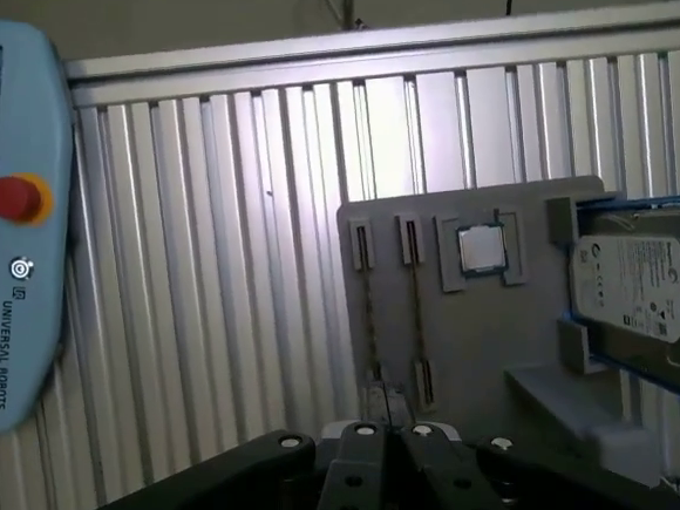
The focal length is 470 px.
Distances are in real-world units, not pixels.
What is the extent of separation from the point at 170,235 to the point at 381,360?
190 millimetres

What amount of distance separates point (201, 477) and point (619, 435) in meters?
0.217

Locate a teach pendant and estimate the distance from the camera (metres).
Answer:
(8,259), 0.332 metres

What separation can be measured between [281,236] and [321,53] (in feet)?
0.469

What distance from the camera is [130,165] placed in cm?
35.9

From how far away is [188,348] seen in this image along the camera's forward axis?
1.206 ft

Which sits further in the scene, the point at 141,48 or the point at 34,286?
the point at 141,48

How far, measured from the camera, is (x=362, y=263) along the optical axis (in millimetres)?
336

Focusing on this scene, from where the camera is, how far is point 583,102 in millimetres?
352

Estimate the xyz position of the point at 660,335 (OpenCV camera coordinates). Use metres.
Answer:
(0.180, 0.045, 0.254)

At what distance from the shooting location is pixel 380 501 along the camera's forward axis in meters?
0.080

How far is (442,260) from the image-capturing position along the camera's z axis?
1.124 feet

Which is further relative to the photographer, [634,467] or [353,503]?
[634,467]

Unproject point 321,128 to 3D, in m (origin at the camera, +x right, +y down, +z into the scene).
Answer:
(-0.014, -0.097, 0.356)

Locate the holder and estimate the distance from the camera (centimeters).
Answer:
[467, 341], 35.5 centimeters

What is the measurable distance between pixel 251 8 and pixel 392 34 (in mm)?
931

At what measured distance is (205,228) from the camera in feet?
1.185

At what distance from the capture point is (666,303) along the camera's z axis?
0.247 metres
